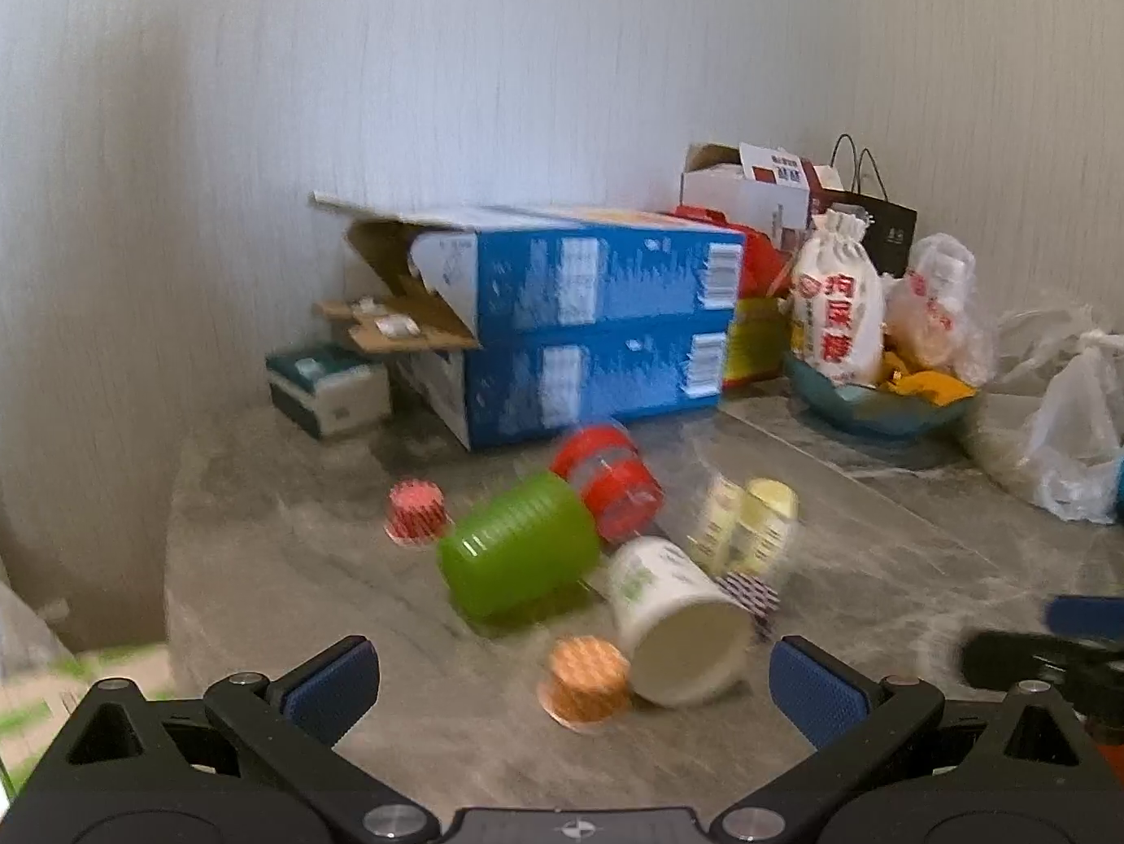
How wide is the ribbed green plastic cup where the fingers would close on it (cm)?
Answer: 6.6
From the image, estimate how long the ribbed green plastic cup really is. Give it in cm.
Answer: 9.4
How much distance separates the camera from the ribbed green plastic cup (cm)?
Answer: 35.5
